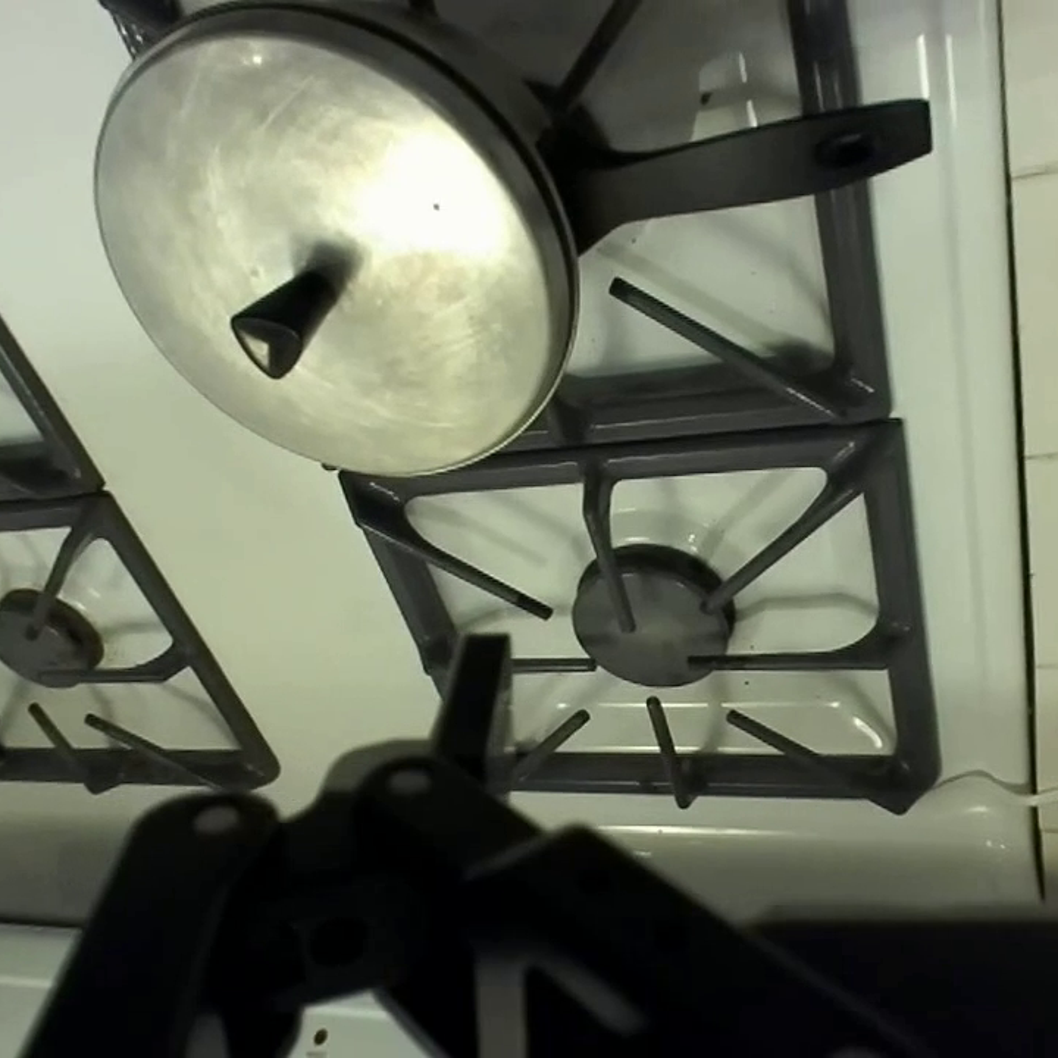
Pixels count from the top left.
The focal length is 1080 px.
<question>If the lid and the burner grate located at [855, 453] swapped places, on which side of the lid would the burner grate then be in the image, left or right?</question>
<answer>left</answer>
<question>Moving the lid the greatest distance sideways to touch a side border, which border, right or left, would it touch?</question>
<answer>right</answer>
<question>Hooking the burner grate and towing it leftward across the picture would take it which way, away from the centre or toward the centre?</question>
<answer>toward the centre</answer>
